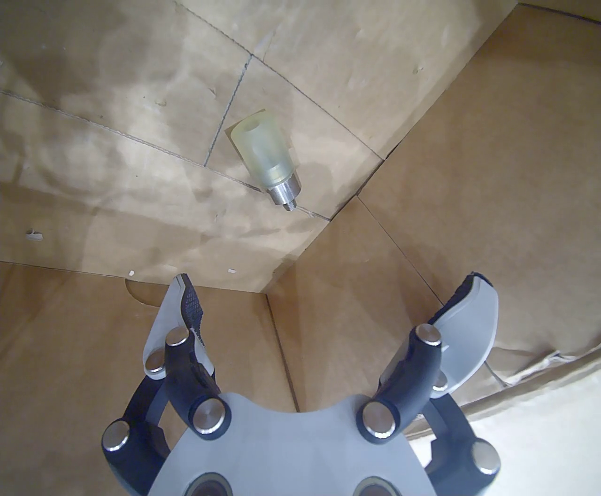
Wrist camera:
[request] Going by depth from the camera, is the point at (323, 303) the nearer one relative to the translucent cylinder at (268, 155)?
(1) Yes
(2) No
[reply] 2
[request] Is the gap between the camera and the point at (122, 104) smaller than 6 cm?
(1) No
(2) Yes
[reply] 1
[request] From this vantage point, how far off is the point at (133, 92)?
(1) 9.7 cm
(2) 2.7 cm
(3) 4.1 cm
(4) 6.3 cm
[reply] 1
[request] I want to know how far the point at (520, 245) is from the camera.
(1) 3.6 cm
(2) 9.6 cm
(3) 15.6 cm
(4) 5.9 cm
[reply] 2
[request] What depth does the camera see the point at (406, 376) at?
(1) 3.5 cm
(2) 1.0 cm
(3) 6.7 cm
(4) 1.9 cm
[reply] 3
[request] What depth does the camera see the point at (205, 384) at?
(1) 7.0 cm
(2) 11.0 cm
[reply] 1
